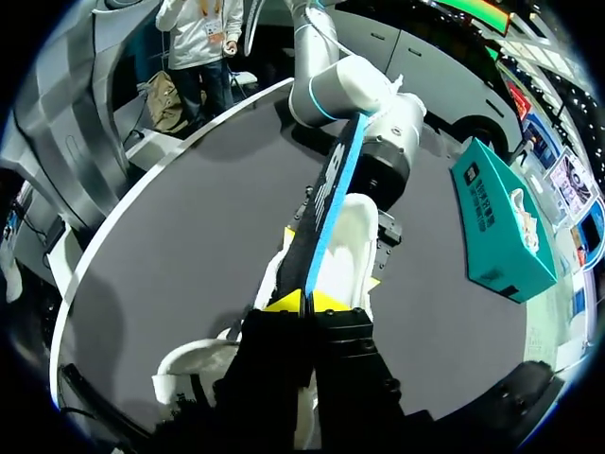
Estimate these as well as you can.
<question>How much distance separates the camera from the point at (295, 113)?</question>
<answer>34.3 cm</answer>
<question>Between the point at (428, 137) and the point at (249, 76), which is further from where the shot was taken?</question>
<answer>The point at (249, 76)</answer>
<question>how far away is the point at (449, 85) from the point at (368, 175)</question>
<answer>243.5 cm</answer>
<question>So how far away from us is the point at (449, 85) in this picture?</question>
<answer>143.6 cm</answer>
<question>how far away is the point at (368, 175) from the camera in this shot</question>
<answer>19.6 cm</answer>
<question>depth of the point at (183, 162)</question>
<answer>32.4 cm</answer>
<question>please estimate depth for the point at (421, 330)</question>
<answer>22.0 cm</answer>
